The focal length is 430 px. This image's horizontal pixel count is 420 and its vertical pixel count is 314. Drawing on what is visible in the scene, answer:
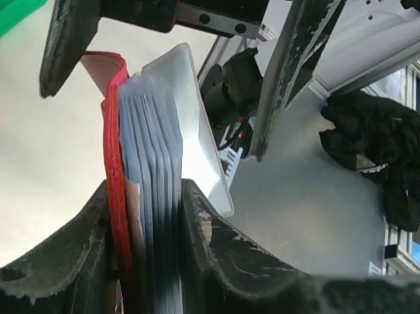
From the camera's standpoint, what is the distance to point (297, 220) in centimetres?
77.6

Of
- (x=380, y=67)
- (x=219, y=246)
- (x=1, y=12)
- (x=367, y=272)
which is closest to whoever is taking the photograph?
(x=219, y=246)

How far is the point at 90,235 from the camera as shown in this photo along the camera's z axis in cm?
9.4

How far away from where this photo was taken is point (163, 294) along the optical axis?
11.6 centimetres

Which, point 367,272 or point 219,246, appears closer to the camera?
point 219,246

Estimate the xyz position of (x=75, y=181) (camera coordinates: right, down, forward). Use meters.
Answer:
(-0.170, 0.032, 0.529)

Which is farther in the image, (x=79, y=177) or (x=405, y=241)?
(x=405, y=241)

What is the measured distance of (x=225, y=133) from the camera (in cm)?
72.1

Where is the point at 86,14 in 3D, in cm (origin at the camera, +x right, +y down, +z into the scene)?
(-5.6, -6.4, 18.6)

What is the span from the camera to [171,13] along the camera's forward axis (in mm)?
222

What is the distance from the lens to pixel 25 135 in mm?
505

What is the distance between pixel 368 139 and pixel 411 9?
43.7cm

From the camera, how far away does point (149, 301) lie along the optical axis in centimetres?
11.4

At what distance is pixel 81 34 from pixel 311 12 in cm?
9.8

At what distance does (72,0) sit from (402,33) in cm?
82.4

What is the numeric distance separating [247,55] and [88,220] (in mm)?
548

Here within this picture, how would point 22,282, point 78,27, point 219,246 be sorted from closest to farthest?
point 22,282
point 219,246
point 78,27

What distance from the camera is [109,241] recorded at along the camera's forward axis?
0.111 metres

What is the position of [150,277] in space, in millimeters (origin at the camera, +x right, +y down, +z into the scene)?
(-16, 32, 114)

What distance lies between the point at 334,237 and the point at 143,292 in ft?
2.488

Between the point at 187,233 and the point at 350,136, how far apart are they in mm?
841

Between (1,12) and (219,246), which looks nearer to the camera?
(219,246)

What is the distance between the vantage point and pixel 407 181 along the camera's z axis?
956 millimetres
